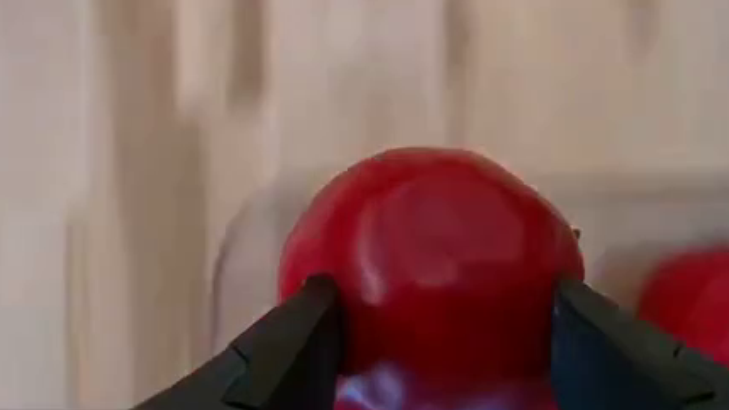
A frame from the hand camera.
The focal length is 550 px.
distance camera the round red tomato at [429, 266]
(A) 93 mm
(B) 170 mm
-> A
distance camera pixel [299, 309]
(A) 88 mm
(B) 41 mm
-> A
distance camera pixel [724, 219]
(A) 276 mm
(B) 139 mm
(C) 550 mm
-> A
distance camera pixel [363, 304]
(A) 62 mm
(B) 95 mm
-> B
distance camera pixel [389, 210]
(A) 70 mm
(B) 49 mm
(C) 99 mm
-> C
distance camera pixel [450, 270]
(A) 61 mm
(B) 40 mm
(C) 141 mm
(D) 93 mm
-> D
